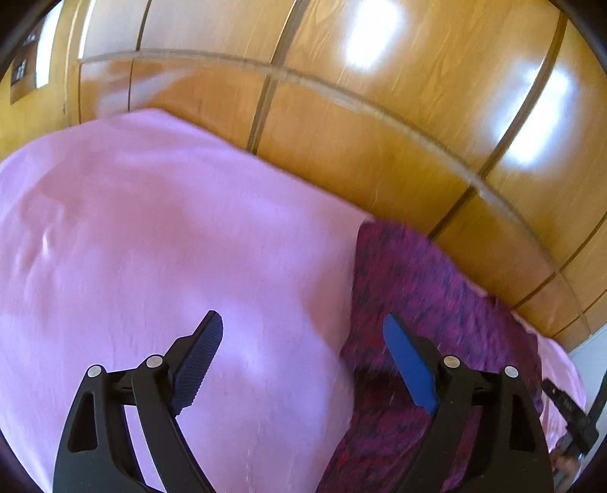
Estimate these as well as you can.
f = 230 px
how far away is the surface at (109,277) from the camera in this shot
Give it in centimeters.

15.0 centimeters or so.

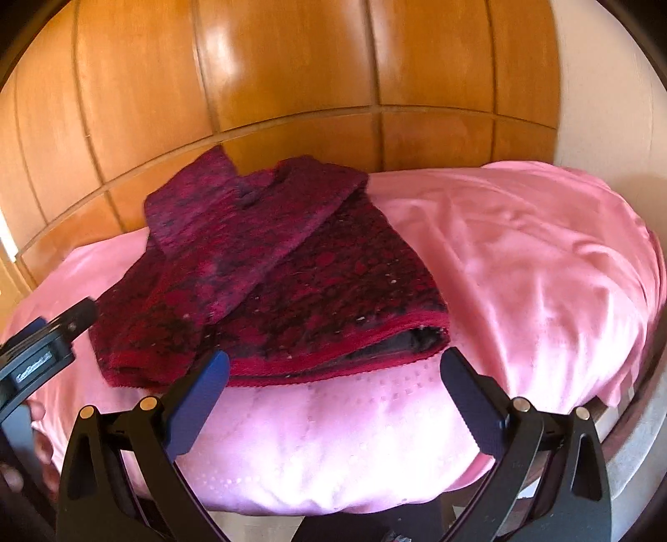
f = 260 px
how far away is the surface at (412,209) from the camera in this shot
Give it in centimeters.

39.7 centimeters or so.

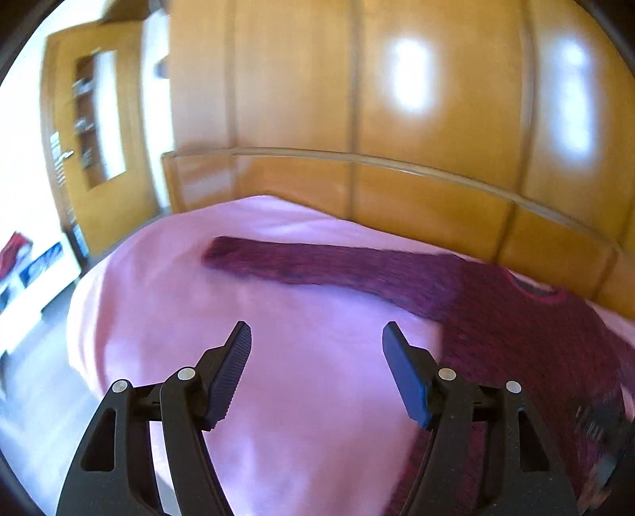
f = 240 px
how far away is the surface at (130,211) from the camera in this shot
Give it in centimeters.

179.0 centimeters or so.

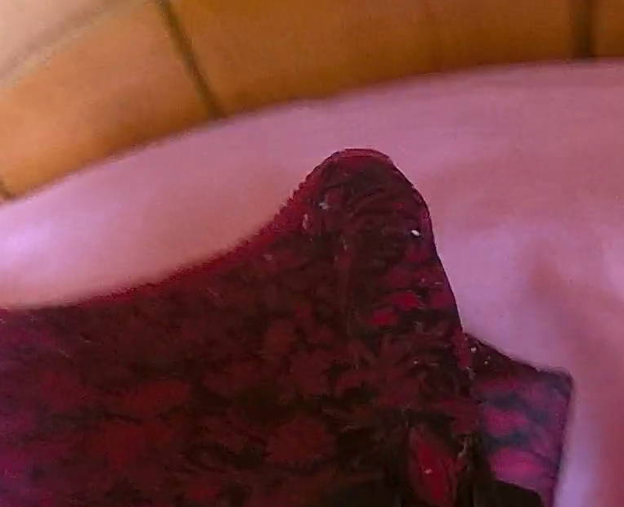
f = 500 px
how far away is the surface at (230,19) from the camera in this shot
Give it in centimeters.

45.6 centimeters or so.

